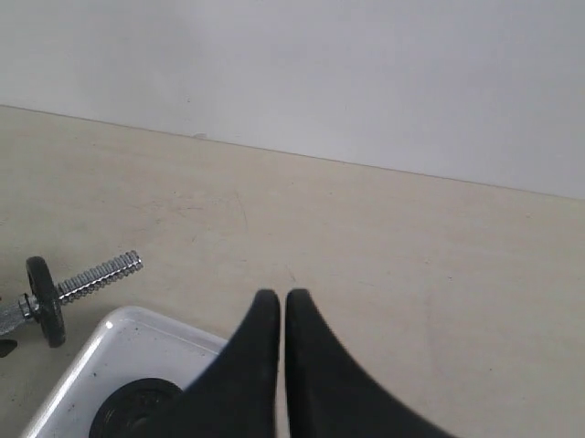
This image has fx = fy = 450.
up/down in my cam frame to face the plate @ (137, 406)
down
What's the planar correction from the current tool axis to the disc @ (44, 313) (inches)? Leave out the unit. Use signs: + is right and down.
[-8.2, 6.2]
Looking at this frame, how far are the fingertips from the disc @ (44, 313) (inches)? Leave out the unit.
13.8
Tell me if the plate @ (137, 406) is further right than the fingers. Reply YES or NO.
NO
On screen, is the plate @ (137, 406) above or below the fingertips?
below
